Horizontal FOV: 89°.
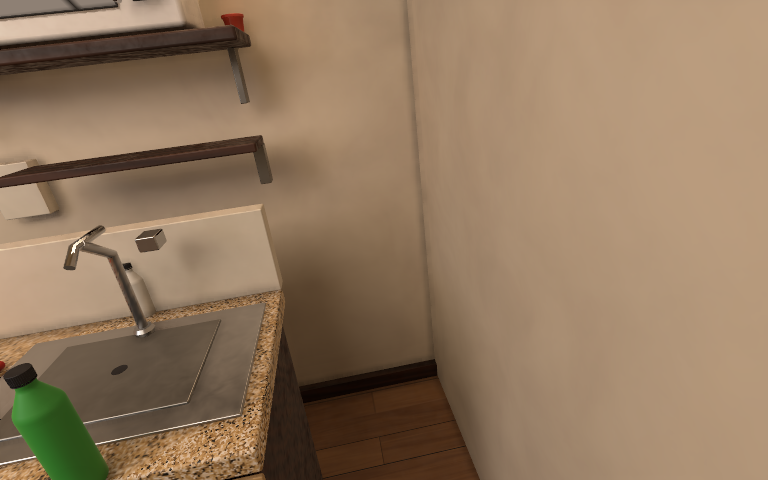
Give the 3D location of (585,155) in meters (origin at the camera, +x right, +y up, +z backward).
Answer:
(0.302, 0.126, -0.587)

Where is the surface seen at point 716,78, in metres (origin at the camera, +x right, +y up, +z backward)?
(0.319, 0.155, -0.376)

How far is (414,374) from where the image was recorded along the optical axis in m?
2.082

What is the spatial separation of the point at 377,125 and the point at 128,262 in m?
1.006

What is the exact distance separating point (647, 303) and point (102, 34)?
1429mm

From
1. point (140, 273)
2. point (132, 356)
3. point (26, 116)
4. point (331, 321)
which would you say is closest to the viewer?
point (132, 356)

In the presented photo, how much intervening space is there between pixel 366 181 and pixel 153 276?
0.874 metres

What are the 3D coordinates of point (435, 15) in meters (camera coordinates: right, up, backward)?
(0.152, 0.662, -1.157)

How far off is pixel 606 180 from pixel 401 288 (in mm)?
1419

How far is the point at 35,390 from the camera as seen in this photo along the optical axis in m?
0.610

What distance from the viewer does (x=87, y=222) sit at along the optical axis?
1565 millimetres

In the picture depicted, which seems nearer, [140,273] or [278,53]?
[140,273]

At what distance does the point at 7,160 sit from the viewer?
143.9 centimetres

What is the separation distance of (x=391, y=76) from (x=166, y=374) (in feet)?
4.138

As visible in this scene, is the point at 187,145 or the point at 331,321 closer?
the point at 187,145

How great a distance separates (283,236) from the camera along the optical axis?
171.7 centimetres

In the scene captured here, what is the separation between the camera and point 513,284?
92.6 cm

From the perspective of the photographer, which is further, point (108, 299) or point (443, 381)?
point (443, 381)

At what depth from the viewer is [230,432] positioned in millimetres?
771

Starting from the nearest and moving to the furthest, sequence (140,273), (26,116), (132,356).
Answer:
(132,356) < (140,273) < (26,116)

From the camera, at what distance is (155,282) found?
1.196 m

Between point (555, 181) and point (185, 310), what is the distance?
1.113 m

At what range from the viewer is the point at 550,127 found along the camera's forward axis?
665mm
